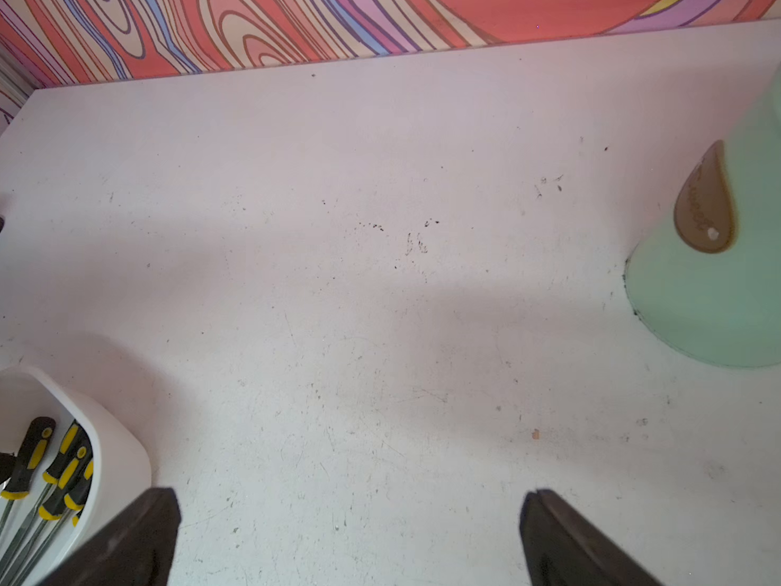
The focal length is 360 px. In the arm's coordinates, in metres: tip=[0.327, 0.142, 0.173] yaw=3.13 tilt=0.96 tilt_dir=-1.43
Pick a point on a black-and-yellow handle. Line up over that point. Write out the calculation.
Black-and-yellow handle: pixel (42, 426)
Where the gripper would land: (407, 508)
Error right in the image ≈ -0.324 m
Error up in the image ≈ 0.057 m
Image right, in the arm's axes = (cos(yaw), sin(yaw)) = (cos(3.13), sin(3.13)) = (-1.000, 0.012)
Image up, in the arm's axes = (-sin(yaw), cos(yaw)) = (-0.012, -1.000)
Move = error right × image right + error up × image up = -0.324 × (-1.000, 0.012) + 0.057 × (-0.012, -1.000) = (0.323, -0.061) m
Goal = tip + move = (0.327, 0.142) + (0.323, -0.061) = (0.650, 0.081) m
Length of the move = √(0.323² + (-0.061)²) = 0.329 m
Lined up before the move (within 0.02 m)? 0.329 ≥ 0.02, so no
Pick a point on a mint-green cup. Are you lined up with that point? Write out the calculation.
Mint-green cup: pixel (755, 274)
Where the gripper would land: (407, 508)
Error right in the image ≈ 0.172 m
Error up in the image ≈ 0.091 m
Image right, in the arm's axes = (cos(yaw), sin(yaw)) = (cos(3.13), sin(3.13)) = (-1.000, 0.012)
Image up, in the arm's axes = (-sin(yaw), cos(yaw)) = (-0.012, -1.000)
Move = error right × image right + error up × image up = 0.172 × (-1.000, 0.012) + 0.091 × (-0.012, -1.000) = (-0.173, -0.089) m
Goal = tip + move = (0.327, 0.142) + (-0.173, -0.089) = (0.154, 0.053) m
Length of the move = √((-0.173)² + (-0.089)²) = 0.195 m
Lined up (within 0.02 m)? 0.195 ≥ 0.02, so no
